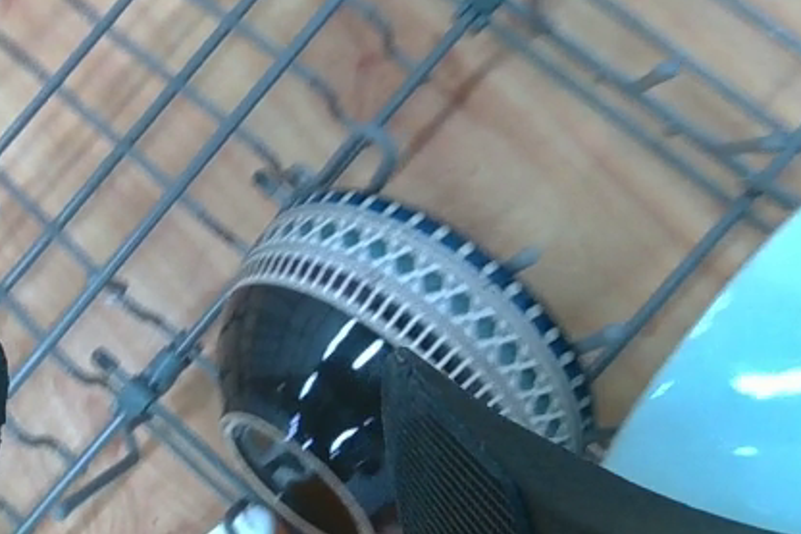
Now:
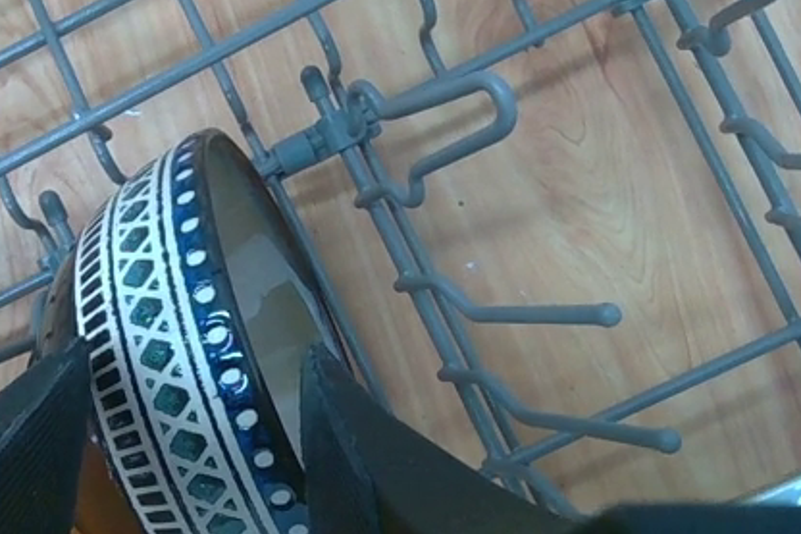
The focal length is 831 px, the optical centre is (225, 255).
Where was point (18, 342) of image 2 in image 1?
[116, 477]
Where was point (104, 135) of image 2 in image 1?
[122, 286]
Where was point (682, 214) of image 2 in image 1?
[597, 160]
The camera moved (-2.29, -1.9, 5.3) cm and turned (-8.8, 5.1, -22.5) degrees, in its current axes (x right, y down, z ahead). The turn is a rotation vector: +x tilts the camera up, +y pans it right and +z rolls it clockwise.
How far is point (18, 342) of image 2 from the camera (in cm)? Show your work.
Same point in image 1: (116, 477)
Lens distortion: small
Corrected for the turn = (116, 477) rotated by (8.8, -5.1, 22.5) degrees = (-7, 279)
Parallax in y = 279 - 342 = -63 px
Pixels from centre = 279 - 255 = 24 px
Depth = (focal length * move down - pixels from centre * move ahead) / parallax = (831 * (-1.9) - 24 * 5.3) / (-63) = (-1578.9 - 127.2) / (-63) = -1706.1 / (-63) = 27.1 cm
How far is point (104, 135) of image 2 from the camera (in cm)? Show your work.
Same point in image 1: (122, 286)
Lens distortion: small
Corrected for the turn = (122, 286) rotated by (8.8, -5.1, 22.5) degrees = (67, 103)
Parallax in x = 67 - 104 = -37 px
Pixels from centre = 67 - 225 = -158 px
Depth = (focal length * move right - pixels from centre * move ahead) / parallax = (831 * (-2.29) - (-158) * 5.3) / (-37) = (-1902.99 - (-837.4)) / (-37) = -1065.59 / (-37) = 28.8 cm
